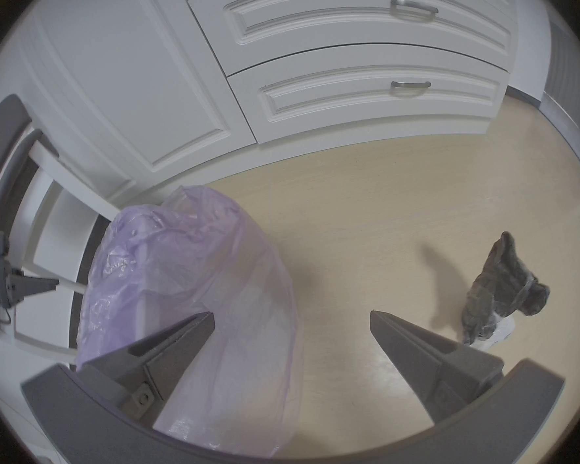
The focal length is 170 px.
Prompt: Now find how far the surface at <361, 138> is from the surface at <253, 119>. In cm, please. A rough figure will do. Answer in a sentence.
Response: Taking depth into account, the surface at <253, 119> and the surface at <361, 138> are 29 centimeters apart.

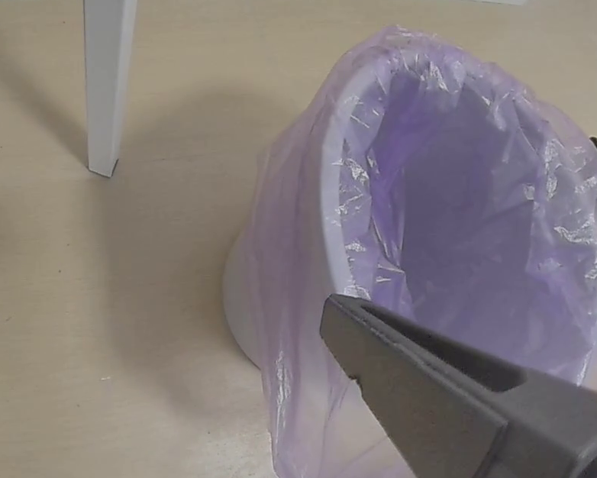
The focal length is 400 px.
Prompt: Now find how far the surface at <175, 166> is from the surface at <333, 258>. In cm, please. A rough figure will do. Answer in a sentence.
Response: Taking depth into account, the surface at <333, 258> and the surface at <175, 166> are 28 centimeters apart.

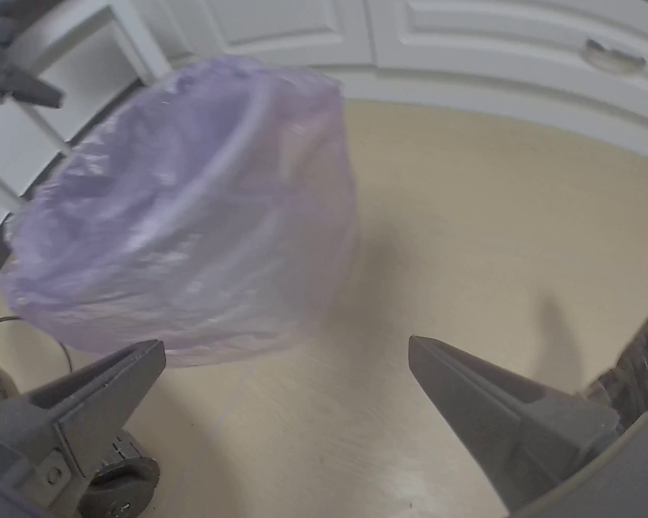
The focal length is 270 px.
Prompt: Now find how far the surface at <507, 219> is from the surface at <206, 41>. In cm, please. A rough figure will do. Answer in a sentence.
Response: Taking depth into account, the surface at <206, 41> and the surface at <507, 219> are 71 centimeters apart.

